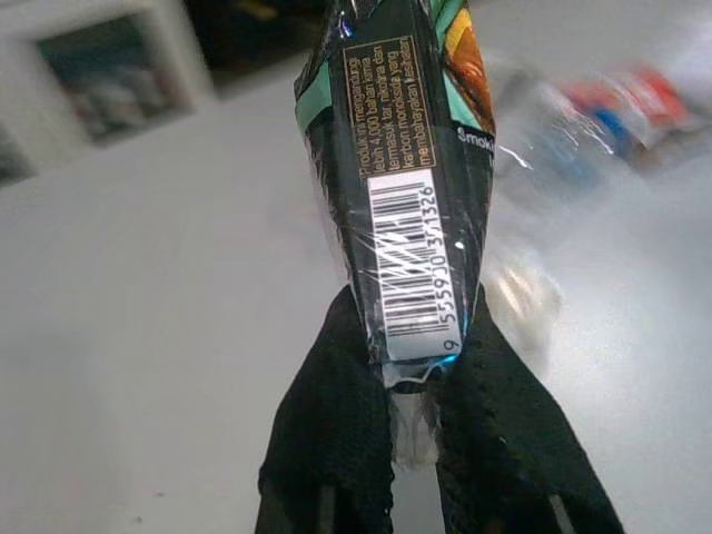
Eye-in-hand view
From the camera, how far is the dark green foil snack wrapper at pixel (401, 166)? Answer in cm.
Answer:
7.3 centimeters.
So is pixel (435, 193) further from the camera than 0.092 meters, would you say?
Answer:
No.
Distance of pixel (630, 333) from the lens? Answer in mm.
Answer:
244 millimeters.
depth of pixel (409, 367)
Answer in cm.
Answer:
6.5 centimeters.
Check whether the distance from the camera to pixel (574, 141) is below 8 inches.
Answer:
No.
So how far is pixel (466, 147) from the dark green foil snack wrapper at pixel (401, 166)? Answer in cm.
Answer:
1.2 centimeters.
